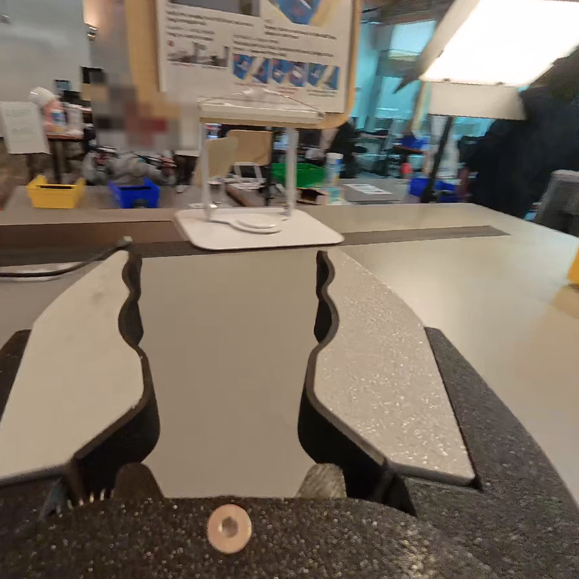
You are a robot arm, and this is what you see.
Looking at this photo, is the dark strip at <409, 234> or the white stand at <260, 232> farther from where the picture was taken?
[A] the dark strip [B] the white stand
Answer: A
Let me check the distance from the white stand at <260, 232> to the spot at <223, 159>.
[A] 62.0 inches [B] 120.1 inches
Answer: A
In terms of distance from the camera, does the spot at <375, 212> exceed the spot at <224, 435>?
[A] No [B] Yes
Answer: B
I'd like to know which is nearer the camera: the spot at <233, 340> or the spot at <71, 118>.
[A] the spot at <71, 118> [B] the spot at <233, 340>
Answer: B
